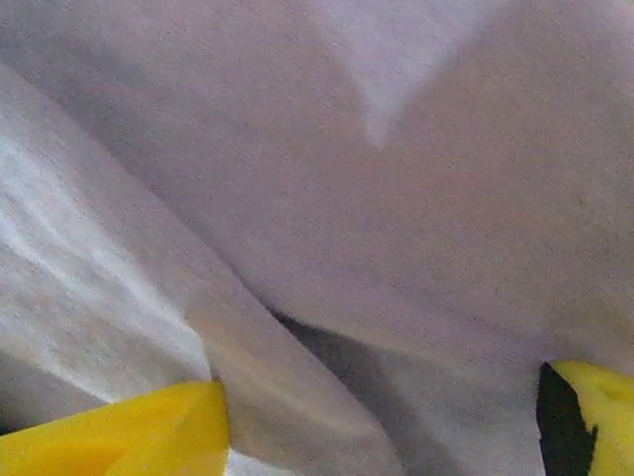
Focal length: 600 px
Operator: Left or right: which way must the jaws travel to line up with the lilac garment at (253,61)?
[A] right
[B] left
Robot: [B]
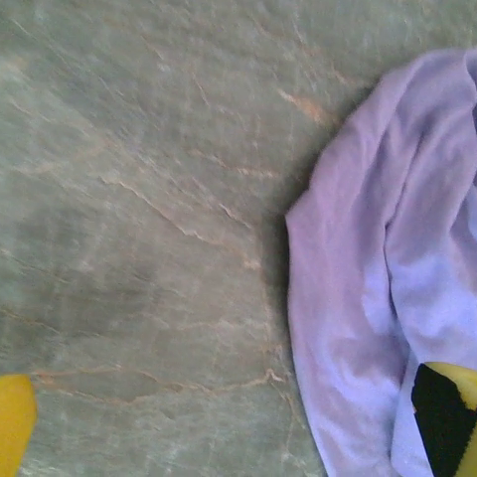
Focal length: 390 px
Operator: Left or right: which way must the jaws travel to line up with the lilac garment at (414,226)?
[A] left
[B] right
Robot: [B]
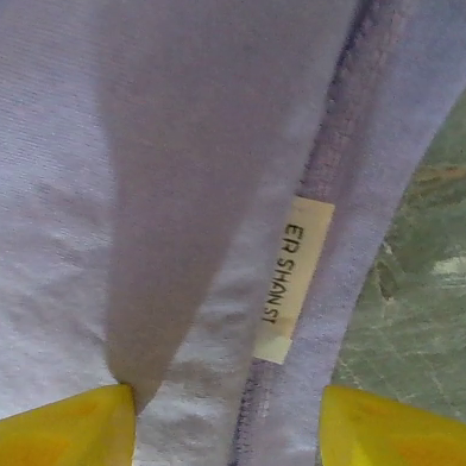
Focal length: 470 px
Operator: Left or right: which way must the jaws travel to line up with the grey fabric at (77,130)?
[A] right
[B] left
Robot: [B]
